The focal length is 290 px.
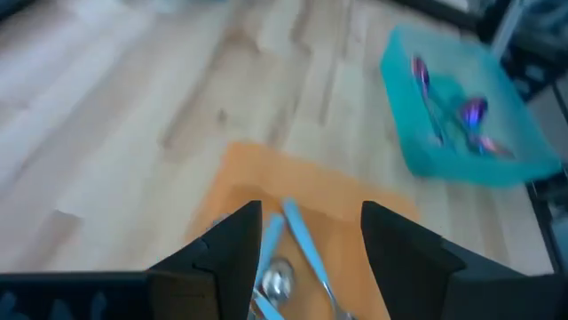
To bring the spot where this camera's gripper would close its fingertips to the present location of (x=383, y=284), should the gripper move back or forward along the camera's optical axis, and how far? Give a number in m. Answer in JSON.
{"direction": "back", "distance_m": 0.022}

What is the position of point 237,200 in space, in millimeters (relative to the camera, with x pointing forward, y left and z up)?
(299, 51, -39)

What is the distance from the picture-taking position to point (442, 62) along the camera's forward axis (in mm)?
494

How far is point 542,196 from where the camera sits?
0.398m

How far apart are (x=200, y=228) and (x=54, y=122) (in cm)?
18.9

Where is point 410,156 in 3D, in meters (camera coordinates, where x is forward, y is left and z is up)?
(0.374, -0.162, 0.008)

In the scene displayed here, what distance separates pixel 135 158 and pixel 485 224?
424mm

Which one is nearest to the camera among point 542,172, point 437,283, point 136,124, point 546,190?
point 437,283

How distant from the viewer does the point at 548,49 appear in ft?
2.216

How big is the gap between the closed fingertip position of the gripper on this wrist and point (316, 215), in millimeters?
207

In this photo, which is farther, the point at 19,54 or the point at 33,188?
the point at 19,54

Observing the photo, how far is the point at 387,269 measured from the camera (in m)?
0.084

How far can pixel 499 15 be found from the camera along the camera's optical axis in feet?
2.025

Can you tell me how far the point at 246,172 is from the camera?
319 mm

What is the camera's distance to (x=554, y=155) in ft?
1.243

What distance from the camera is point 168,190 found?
0.937ft

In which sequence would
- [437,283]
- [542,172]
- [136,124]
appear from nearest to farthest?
[437,283] → [136,124] → [542,172]

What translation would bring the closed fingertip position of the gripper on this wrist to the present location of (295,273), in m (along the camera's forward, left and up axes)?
(0.163, 0.002, -0.086)

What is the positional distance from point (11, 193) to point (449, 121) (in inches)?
21.63

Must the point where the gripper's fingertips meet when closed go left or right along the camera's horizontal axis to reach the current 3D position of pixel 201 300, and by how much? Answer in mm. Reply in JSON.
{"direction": "left", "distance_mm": 25}

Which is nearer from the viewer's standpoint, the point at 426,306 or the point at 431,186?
the point at 426,306

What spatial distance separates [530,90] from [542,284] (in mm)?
927

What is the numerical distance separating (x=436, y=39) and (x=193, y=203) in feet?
1.449

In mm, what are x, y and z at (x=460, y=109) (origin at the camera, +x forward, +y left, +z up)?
(467, -284, 87)

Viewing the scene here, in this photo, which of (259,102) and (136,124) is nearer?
(136,124)

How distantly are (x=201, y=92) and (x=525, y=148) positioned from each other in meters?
0.457

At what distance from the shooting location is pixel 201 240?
2.86 inches
